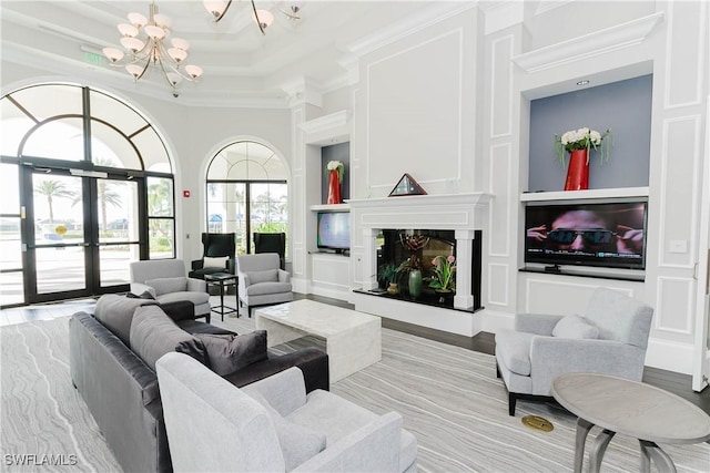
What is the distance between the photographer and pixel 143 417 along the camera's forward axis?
1496 millimetres

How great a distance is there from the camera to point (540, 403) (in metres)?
2.54

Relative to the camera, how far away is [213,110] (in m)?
6.89

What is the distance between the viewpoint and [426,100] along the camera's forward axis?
4457 mm

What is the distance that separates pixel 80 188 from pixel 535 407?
698 cm

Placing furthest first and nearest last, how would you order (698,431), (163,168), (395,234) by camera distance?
1. (163,168)
2. (395,234)
3. (698,431)

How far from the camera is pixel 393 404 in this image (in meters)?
2.55

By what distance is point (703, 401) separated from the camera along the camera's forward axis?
263 centimetres

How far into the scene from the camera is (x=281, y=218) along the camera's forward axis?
717 cm

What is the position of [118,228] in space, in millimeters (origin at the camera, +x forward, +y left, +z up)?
(6141, 4200, 138)

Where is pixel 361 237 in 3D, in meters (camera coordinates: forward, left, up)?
(5.42, -0.10, -0.02)

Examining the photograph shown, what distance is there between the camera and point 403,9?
435 cm

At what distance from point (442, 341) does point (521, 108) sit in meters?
2.81

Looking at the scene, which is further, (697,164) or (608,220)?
(608,220)

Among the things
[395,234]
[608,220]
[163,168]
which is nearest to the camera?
[608,220]

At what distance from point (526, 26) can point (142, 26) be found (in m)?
4.08

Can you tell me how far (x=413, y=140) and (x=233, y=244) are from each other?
3.89 metres

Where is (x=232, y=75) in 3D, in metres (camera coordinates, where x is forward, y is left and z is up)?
(6.49, 2.30, 3.02)

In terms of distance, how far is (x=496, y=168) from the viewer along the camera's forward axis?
412cm

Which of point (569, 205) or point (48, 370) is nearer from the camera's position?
point (48, 370)

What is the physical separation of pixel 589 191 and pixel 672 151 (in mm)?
705

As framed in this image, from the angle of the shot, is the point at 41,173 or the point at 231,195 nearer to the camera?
the point at 41,173

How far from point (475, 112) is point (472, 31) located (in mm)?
922
